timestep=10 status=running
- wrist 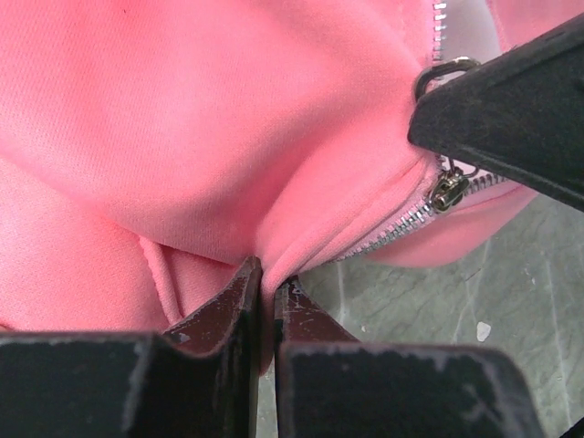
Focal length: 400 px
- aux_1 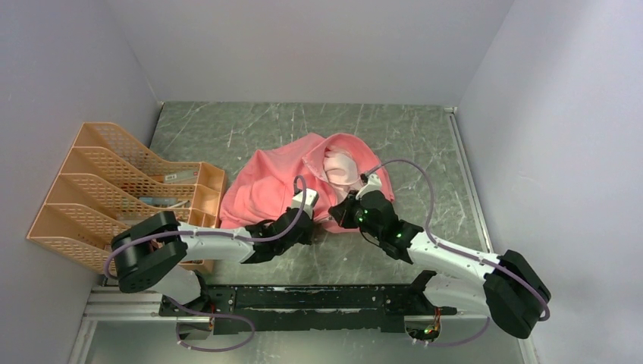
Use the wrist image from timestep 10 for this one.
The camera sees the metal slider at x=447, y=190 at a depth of 110 millimetres.
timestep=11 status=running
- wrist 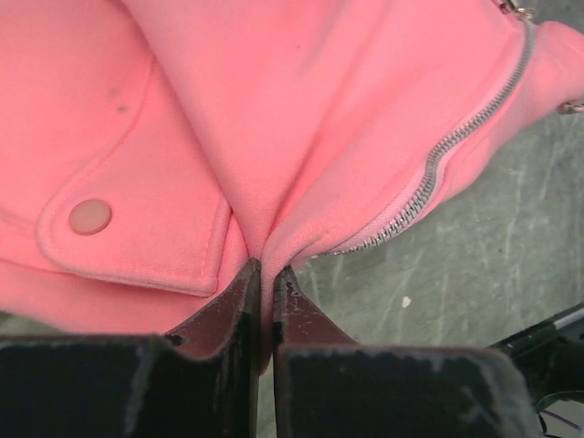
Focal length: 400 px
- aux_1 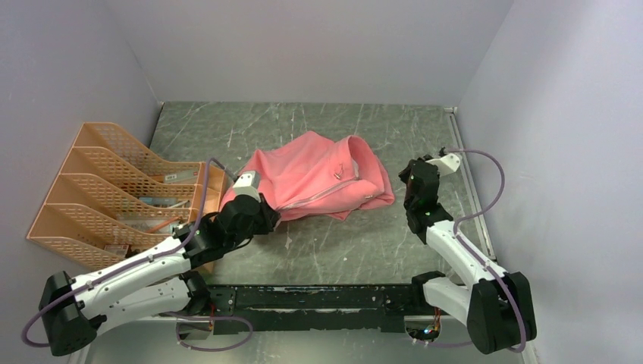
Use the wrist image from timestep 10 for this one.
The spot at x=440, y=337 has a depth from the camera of 207 millimetres.
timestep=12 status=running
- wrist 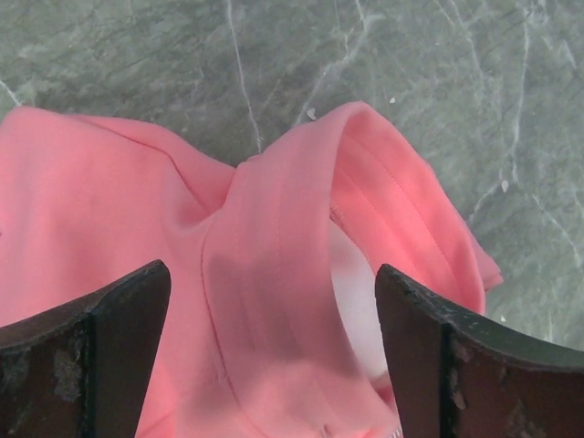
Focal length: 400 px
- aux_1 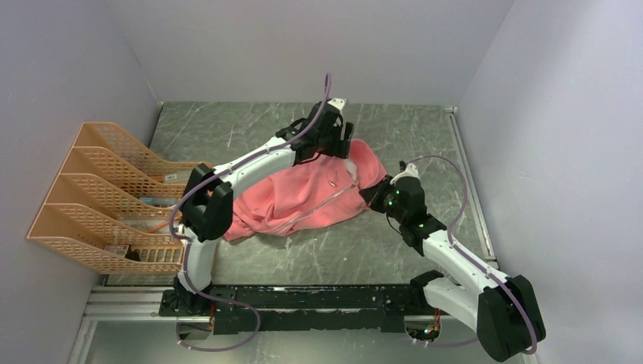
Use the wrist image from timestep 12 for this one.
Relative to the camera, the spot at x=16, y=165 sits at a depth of 219 millimetres.
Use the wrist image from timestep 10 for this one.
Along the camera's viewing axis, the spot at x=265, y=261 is 125 millimetres out.
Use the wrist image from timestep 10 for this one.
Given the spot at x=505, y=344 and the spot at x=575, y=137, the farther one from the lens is the spot at x=505, y=344.
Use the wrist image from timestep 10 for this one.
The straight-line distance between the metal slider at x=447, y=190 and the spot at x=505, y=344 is 150 millimetres.
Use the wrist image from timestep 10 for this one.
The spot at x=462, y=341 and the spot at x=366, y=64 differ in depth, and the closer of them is the spot at x=366, y=64.
